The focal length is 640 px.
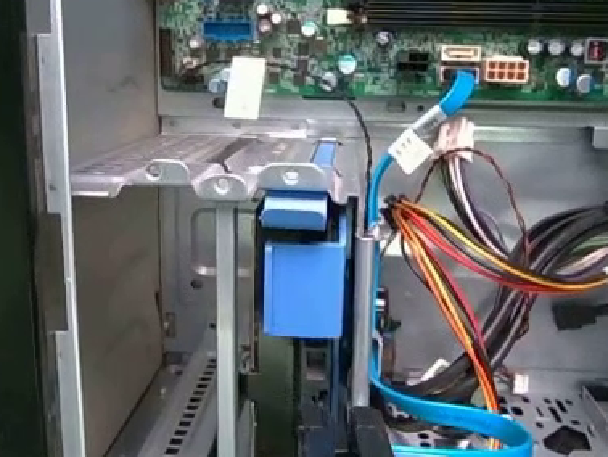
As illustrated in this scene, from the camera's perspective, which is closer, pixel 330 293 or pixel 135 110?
pixel 330 293

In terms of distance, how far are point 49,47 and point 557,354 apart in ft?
0.95

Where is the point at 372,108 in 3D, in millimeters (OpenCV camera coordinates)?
(33, -58, 306)

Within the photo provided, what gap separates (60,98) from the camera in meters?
0.15

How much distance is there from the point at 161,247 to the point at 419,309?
138mm

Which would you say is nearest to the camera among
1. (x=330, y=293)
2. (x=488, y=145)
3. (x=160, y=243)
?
(x=330, y=293)

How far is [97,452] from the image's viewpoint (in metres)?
0.23

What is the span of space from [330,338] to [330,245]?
28 mm

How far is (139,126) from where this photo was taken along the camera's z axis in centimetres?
28.6

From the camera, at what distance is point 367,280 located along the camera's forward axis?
0.592 feet

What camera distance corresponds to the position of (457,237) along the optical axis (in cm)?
25.1

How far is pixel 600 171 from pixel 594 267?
0.185 ft

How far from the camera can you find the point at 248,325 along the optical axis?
0.18 meters

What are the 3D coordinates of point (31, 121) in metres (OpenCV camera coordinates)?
(-0.066, -0.026, 0.152)

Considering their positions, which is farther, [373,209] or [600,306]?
[600,306]

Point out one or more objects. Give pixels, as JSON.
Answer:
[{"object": "flat blue data cable", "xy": [451, 414]}]

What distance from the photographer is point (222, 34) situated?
28.8 cm

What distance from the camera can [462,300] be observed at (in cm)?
25.6
